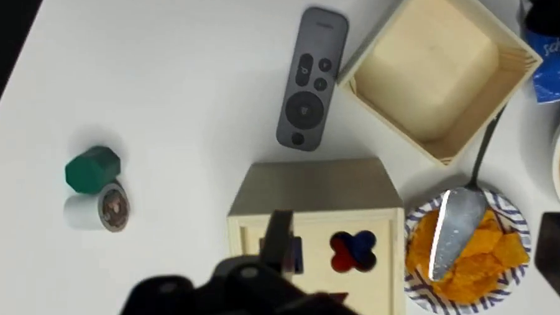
(1) With the green block near 93,168 as reference, answer right or left: where is the wooden box near 339,194 in the image?
Solution: right
(2) In the photo, is the remote control further right or further left than the green block near 93,168?
Solution: right
(3) Is the width of the green block near 93,168 larger than 7cm? True or false?
Solution: false
